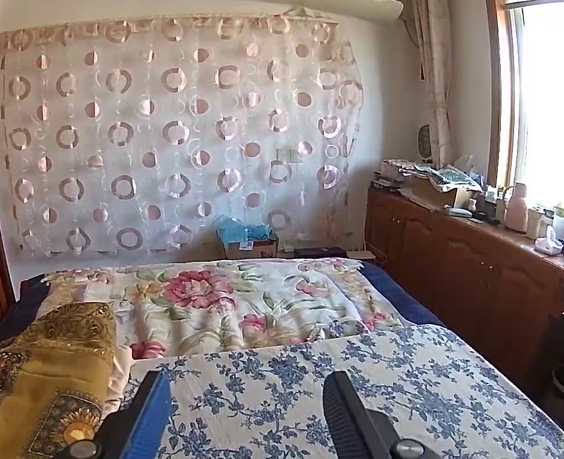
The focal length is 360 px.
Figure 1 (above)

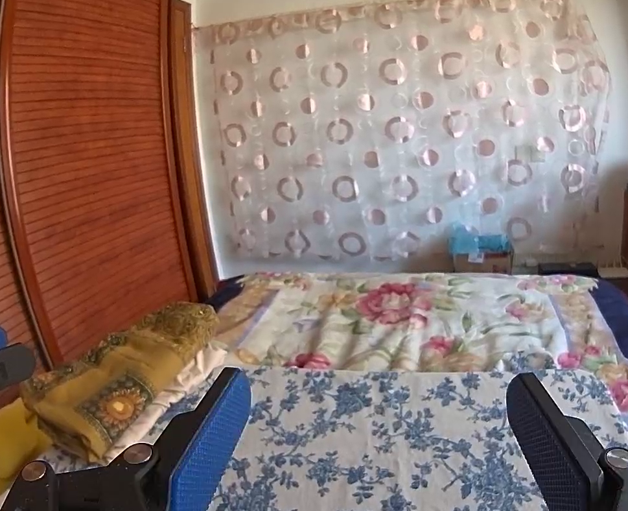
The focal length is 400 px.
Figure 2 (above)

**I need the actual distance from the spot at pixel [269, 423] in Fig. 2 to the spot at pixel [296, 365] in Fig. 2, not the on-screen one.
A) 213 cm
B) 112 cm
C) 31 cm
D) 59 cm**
D

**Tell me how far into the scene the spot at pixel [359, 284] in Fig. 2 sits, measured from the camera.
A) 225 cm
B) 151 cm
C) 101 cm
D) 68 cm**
B

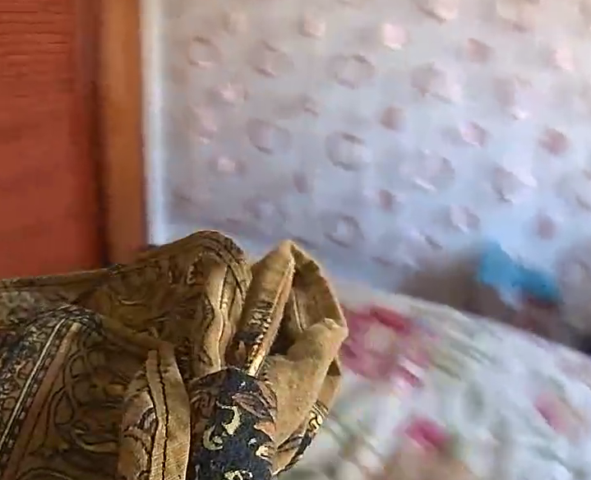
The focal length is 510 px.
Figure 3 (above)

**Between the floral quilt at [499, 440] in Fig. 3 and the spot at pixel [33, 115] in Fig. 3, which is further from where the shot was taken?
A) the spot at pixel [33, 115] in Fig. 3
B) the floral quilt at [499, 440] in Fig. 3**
A

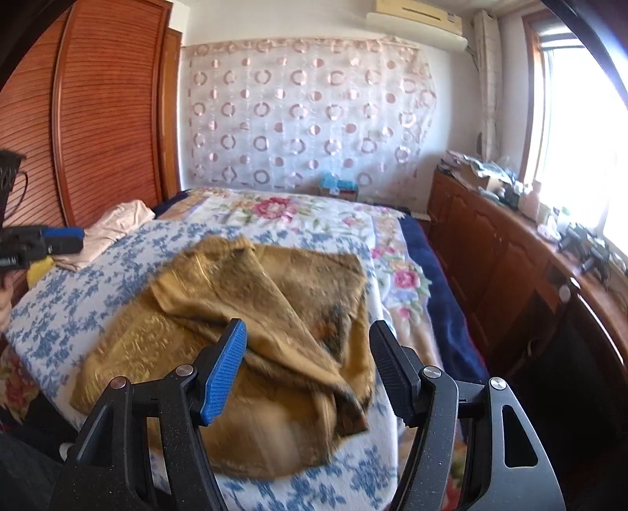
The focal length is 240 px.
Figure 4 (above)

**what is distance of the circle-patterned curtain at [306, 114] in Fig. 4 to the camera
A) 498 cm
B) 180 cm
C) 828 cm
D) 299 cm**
B

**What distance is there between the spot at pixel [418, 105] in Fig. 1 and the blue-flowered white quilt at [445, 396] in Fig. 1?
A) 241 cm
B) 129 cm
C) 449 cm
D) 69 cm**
A

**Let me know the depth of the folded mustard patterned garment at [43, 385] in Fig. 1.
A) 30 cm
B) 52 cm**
A

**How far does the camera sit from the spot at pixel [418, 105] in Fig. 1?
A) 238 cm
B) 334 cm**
A

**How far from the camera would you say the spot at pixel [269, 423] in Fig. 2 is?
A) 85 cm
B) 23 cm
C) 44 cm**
C

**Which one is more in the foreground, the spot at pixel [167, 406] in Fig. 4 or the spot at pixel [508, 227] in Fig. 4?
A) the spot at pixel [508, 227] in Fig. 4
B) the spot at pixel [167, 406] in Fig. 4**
B

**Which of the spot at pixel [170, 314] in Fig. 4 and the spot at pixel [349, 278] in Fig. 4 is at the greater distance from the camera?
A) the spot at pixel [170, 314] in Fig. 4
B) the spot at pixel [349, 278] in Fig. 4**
B

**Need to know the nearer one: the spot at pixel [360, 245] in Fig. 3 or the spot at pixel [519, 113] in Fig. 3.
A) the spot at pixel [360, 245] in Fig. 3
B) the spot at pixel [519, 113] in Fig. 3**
B

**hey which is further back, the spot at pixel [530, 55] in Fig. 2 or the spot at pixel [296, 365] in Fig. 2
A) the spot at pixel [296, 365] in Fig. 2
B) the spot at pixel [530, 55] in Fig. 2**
B

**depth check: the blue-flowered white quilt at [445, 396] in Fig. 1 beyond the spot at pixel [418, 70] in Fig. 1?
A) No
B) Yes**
A

